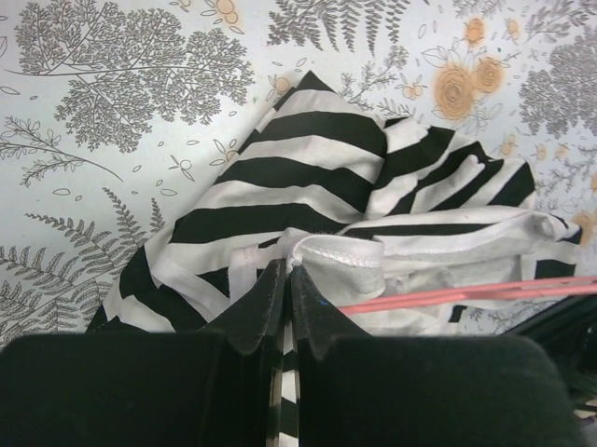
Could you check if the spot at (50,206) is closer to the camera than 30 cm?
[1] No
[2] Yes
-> 2
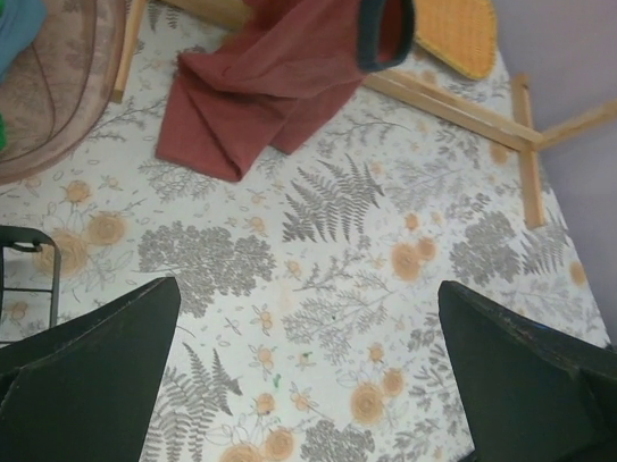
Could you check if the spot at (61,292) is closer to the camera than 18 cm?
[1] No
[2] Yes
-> 1
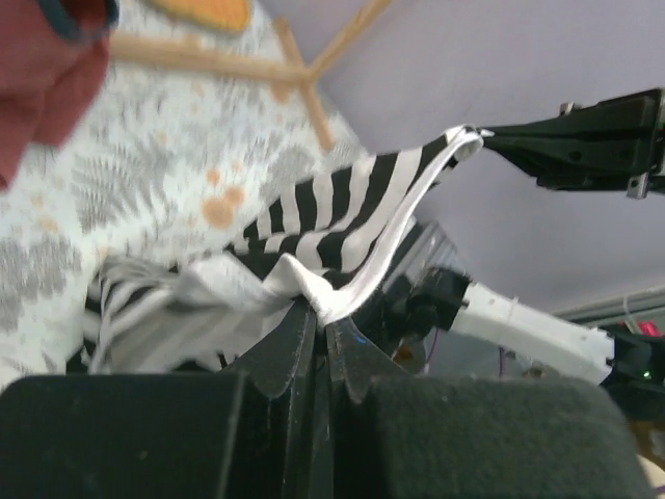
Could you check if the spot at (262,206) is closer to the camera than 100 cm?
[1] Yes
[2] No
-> 1
